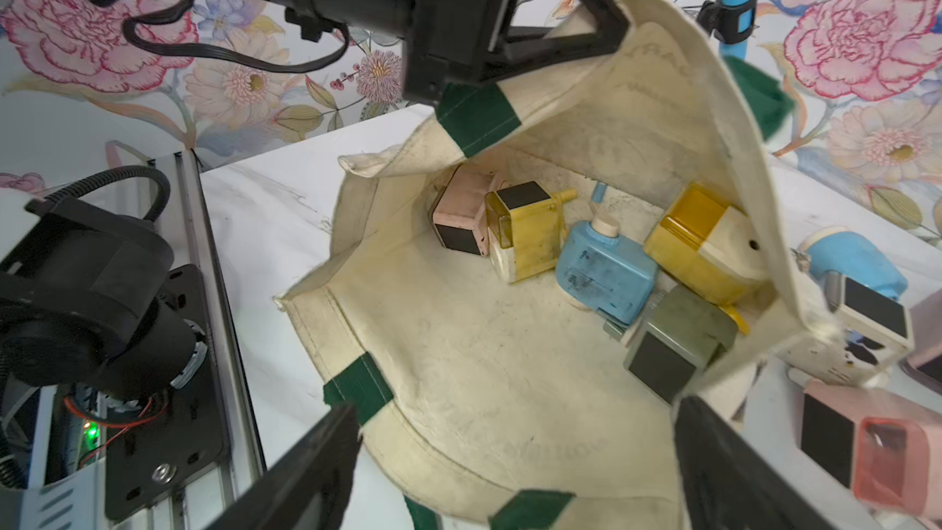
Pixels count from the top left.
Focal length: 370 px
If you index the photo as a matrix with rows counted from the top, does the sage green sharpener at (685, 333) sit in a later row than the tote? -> no
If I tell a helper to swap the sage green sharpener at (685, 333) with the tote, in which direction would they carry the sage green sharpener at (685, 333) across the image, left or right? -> left
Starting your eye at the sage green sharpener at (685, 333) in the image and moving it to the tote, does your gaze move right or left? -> left
